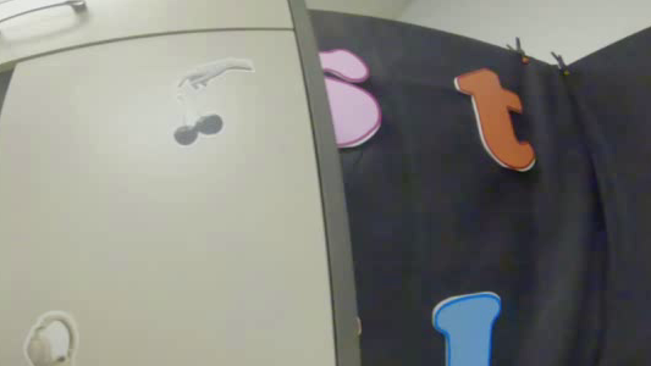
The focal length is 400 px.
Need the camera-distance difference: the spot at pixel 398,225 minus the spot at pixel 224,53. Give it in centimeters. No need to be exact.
~32 cm
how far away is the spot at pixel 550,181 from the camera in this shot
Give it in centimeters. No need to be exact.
~76 cm
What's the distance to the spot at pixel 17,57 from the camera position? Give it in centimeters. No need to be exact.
~28 cm
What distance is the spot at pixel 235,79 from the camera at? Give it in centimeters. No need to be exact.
~30 cm
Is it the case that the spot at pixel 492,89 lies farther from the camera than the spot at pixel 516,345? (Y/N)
Y
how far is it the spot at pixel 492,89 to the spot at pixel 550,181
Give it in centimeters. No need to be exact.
~26 cm
